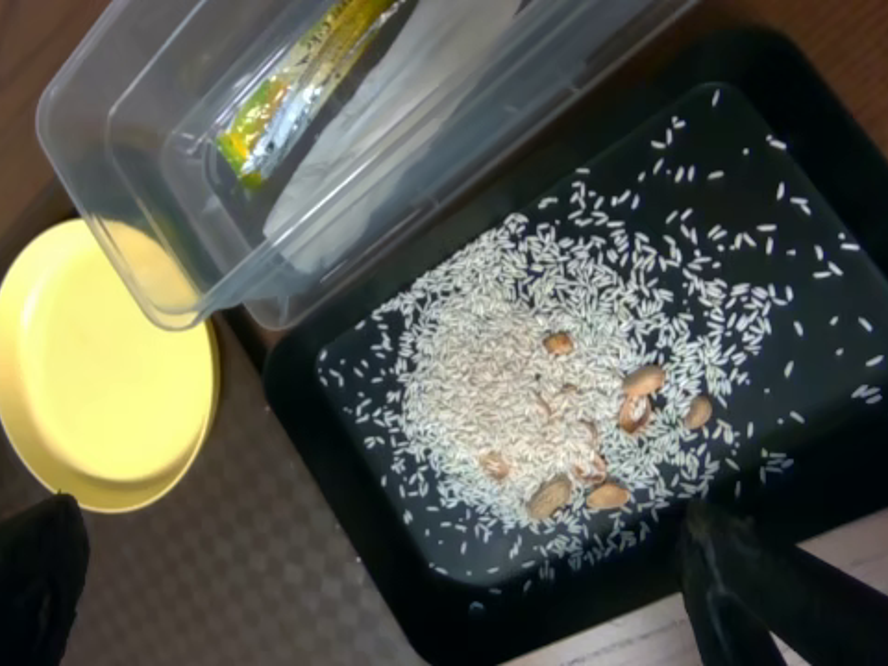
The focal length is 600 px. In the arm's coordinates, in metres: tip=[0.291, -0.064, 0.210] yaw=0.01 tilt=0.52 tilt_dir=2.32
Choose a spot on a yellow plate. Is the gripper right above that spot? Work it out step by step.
Yellow plate: pixel (106, 380)
Going straight down, the gripper lands at: (533, 379)
Gap right in the picture ≈ -0.273 m
Gap up in the picture ≈ -0.016 m
Picture right, in the arm's axes = (cos(yaw), sin(yaw)) = (cos(0.01), sin(0.01)) = (1.000, 0.010)
Picture up, in the arm's axes = (-sin(yaw), cos(yaw)) = (-0.010, 1.000)
Move = gap right · picture right + gap up · picture up = -0.273 · (1.000, 0.010) + (-0.016) · (-0.010, 1.000) = (-0.273, -0.019) m
Target = tip + move = (0.291, -0.064) + (-0.273, -0.019) = (0.018, -0.083) m
Length of the move = √((-0.273)² + (-0.019)²) = 0.274 m
Lined up (within 0.02 m)? 0.274 ≥ 0.02, so no
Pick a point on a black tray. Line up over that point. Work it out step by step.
Black tray: pixel (879, 463)
Going straight down, the gripper lands at: (533, 379)
Gap right in the picture ≈ 0.141 m
Gap up in the picture ≈ -0.027 m
Picture right, in the arm's axes = (cos(yaw), sin(yaw)) = (cos(0.01), sin(0.01)) = (1.000, 0.010)
Picture up, in the arm's axes = (-sin(yaw), cos(yaw)) = (-0.010, 1.000)
Move = gap right · picture right + gap up · picture up = 0.141 · (1.000, 0.010) + (-0.027) · (-0.010, 1.000) = (0.141, -0.026) m
Target = tip + move = (0.291, -0.064) + (0.141, -0.026) = (0.432, -0.090) m
Length of the move = √(0.141² + (-0.026)²) = 0.143 m
Lined up before the move (within 0.02 m)? 0.143 ≥ 0.02, so no
